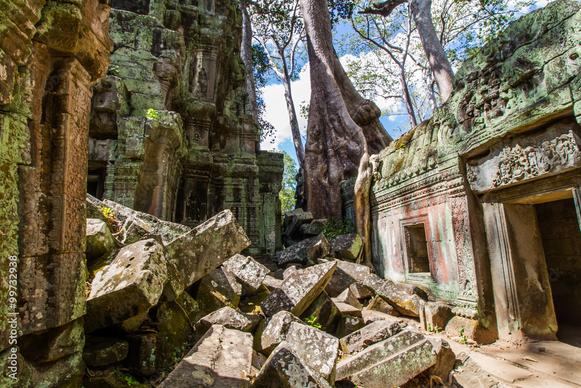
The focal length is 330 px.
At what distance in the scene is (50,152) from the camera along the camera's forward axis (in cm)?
179

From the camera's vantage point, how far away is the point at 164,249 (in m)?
2.90

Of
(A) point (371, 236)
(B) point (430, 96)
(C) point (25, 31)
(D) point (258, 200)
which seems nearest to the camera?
(C) point (25, 31)

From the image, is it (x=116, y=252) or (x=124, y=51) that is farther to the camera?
(x=124, y=51)

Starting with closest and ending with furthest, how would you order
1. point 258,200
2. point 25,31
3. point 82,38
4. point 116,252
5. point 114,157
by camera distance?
point 25,31, point 82,38, point 116,252, point 114,157, point 258,200

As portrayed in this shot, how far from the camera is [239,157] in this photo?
27.5ft

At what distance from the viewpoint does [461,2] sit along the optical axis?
13812 mm

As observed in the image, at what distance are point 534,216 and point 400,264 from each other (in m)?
2.27

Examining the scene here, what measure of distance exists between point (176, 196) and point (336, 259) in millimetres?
3654

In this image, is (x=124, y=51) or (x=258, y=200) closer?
(x=124, y=51)

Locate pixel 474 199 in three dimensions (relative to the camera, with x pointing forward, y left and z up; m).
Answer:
(3.94, -2.19, -0.06)

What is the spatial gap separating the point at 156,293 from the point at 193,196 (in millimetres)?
5554

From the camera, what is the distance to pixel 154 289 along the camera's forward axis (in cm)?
214

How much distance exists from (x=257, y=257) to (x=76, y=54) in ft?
21.1

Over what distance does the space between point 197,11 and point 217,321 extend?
24.4 ft

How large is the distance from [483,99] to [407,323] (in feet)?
9.09

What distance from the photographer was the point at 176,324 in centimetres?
266

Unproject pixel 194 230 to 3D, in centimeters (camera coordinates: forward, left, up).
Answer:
(315, 91, -34)

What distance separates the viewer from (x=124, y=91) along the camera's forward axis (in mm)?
5125

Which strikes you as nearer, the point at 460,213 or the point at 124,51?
the point at 460,213

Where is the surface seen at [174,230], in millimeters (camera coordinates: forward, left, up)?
(3721, 1307, -404)

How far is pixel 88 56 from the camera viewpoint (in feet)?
6.57

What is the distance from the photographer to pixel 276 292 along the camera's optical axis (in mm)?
3428
